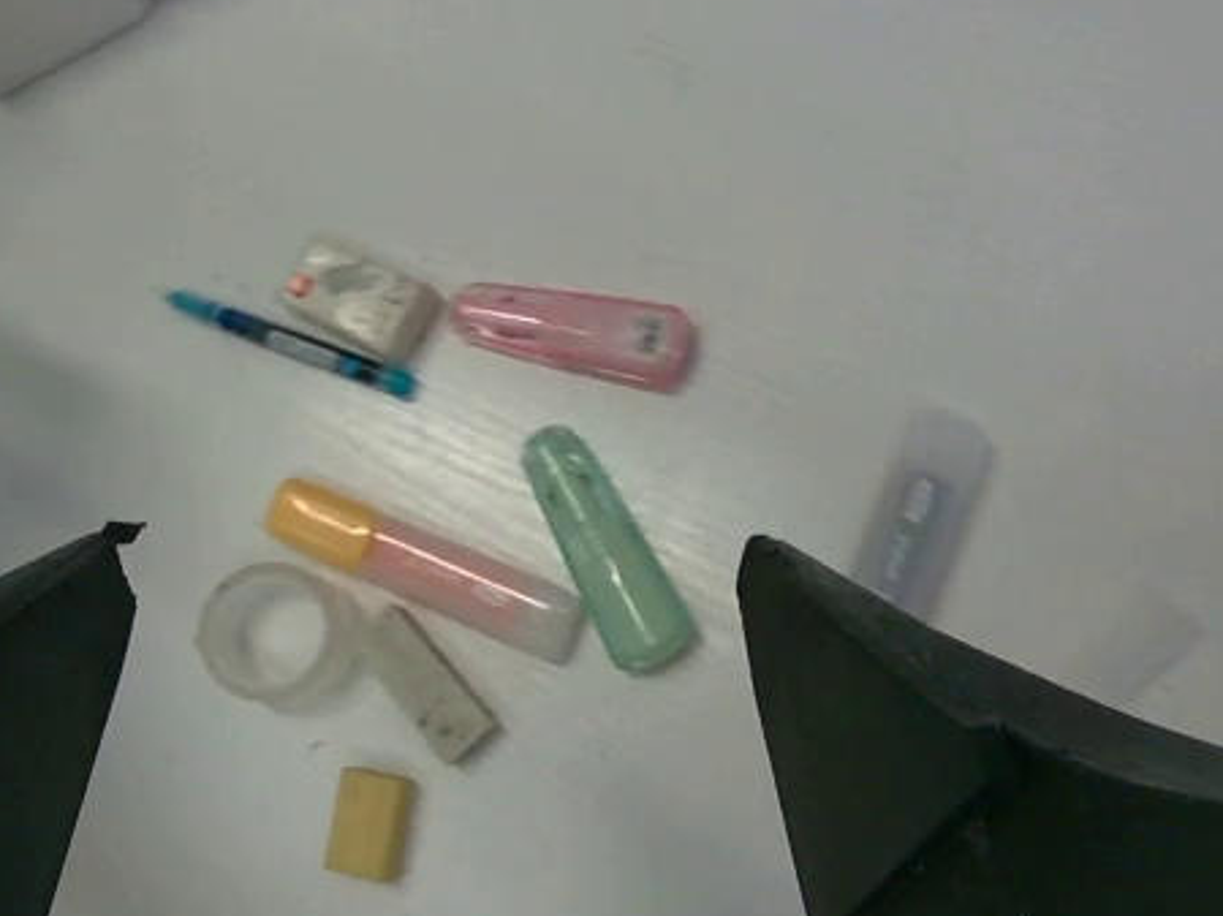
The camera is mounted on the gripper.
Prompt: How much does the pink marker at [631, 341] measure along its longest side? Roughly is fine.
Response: 9 cm

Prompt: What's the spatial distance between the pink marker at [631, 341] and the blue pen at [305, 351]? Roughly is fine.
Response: 12 cm

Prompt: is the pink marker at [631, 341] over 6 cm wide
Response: no

